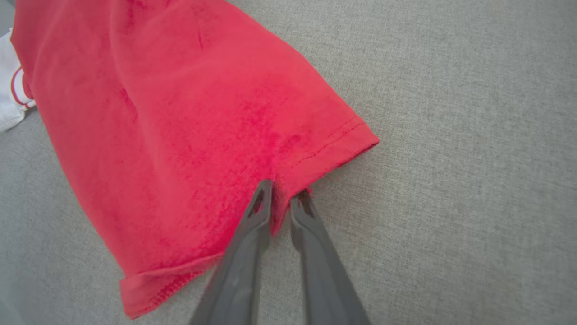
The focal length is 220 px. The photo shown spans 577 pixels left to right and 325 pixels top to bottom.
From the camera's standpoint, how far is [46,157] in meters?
0.173

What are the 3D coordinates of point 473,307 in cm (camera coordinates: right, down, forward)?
(8.6, 6.8, 9.8)

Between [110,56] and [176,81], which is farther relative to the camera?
[110,56]

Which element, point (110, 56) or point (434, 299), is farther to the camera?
point (110, 56)

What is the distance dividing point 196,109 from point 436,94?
0.504 ft

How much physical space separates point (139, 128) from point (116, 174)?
0.114 feet

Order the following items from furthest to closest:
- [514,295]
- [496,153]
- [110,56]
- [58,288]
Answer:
[110,56] → [58,288] → [496,153] → [514,295]

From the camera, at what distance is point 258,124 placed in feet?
0.424

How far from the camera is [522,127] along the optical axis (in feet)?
0.400

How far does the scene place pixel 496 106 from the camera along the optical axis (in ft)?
0.423

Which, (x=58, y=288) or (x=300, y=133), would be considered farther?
(x=58, y=288)

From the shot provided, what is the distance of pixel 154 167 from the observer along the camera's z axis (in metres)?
0.145

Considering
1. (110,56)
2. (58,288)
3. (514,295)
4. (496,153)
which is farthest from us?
(110,56)

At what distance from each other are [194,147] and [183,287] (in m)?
0.082

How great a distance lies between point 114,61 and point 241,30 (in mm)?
111

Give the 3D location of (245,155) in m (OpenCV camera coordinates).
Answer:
(-0.025, -0.004, 0.130)

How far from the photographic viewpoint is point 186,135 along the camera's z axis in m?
0.142

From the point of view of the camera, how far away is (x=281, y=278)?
11.6cm

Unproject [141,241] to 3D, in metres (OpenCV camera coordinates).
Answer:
(-0.089, 0.049, 0.132)

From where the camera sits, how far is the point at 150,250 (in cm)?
12.9

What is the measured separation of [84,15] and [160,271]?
0.800 ft

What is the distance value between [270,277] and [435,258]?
8.3 cm

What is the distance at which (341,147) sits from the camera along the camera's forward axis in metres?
0.113
